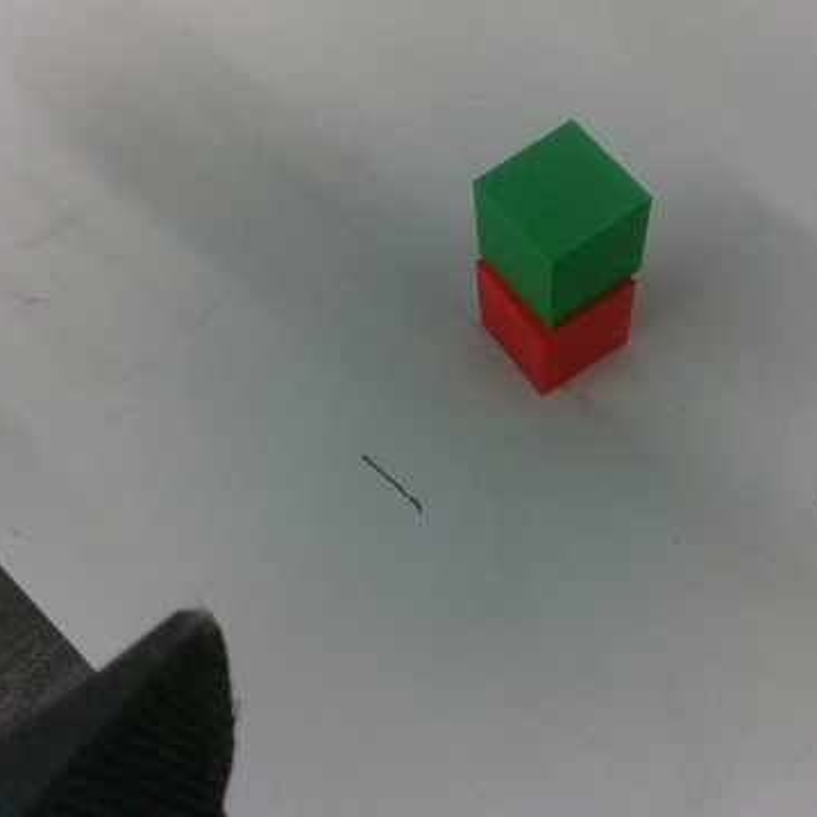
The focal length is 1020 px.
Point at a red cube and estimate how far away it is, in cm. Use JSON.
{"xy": [554, 352], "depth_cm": 43.7}
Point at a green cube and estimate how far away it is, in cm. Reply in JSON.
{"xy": [563, 207], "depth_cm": 38.4}
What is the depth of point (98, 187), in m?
0.530
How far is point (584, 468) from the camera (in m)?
0.448
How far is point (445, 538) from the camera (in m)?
0.436
